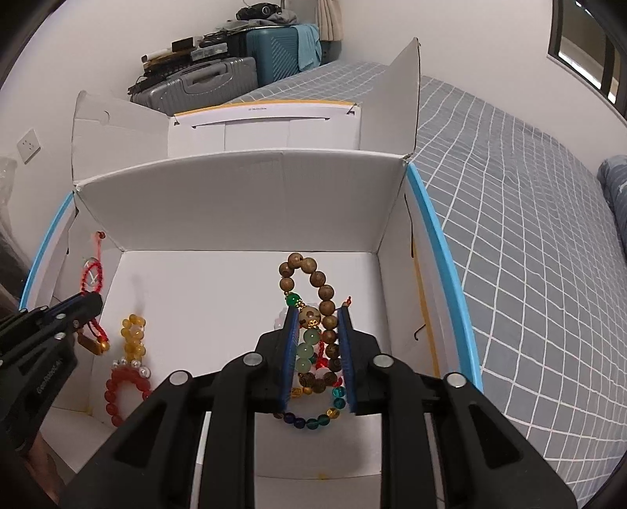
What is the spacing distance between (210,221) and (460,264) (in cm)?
28.0

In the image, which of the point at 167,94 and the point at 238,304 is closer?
the point at 238,304

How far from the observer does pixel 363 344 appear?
87mm

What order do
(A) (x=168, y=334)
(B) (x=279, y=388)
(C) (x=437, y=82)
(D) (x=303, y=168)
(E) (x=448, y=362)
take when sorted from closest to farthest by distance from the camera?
(B) (x=279, y=388) < (E) (x=448, y=362) < (D) (x=303, y=168) < (A) (x=168, y=334) < (C) (x=437, y=82)

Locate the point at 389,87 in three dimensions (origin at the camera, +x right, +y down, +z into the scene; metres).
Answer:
(0.073, -0.175, 0.200)

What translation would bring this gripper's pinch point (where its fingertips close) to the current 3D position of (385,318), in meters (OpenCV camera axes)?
(0.059, 0.022, 0.083)

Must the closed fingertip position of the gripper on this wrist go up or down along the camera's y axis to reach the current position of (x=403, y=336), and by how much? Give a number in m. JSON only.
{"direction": "down", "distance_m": 0.026}

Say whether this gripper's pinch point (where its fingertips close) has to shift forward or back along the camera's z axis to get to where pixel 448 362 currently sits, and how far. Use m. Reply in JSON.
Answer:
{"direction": "back", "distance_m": 0.031}

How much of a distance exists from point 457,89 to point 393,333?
107.6 centimetres

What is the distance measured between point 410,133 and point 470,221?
0.223 m

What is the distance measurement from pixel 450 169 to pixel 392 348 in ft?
1.270

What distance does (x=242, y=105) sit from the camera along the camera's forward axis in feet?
1.095

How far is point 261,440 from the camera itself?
146mm

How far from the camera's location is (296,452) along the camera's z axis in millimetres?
142

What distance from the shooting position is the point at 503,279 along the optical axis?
246 millimetres

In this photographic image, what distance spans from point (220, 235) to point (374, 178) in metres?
0.156

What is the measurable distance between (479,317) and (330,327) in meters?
0.198

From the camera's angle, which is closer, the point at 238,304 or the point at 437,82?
the point at 238,304

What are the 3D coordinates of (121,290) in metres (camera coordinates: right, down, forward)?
(-0.236, 0.043, 0.212)

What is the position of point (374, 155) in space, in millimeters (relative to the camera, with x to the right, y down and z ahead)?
(39, -71, 159)

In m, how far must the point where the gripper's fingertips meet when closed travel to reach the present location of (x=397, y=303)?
0.083

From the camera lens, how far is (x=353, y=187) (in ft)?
0.599

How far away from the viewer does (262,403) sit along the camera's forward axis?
0.062 m

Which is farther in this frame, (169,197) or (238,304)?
(238,304)

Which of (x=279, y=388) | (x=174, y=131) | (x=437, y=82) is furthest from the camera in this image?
(x=437, y=82)

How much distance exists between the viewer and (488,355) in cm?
18.7

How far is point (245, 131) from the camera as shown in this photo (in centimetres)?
34.9
